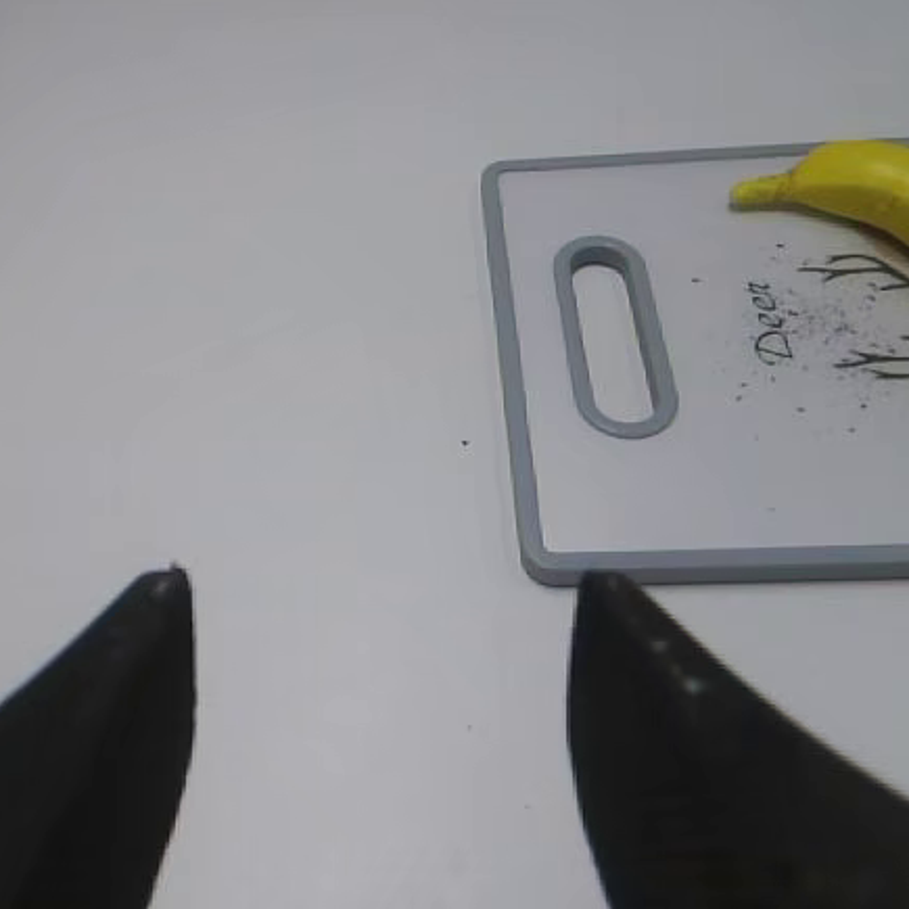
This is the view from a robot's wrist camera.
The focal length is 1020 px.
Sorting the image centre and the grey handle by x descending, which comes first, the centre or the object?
The object
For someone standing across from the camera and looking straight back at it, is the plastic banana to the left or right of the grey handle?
Left
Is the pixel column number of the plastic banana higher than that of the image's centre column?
Yes
